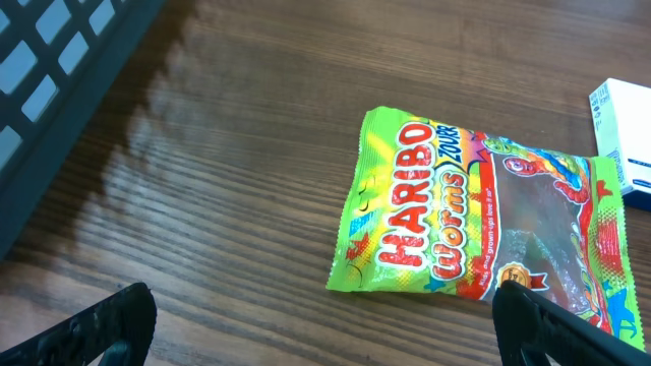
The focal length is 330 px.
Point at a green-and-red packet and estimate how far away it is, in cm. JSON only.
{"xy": [478, 209], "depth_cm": 18.4}
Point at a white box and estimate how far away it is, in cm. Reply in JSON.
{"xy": [620, 101], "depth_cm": 25.8}
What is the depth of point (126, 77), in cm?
25.5
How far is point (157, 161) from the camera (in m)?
0.224
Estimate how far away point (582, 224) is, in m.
0.204
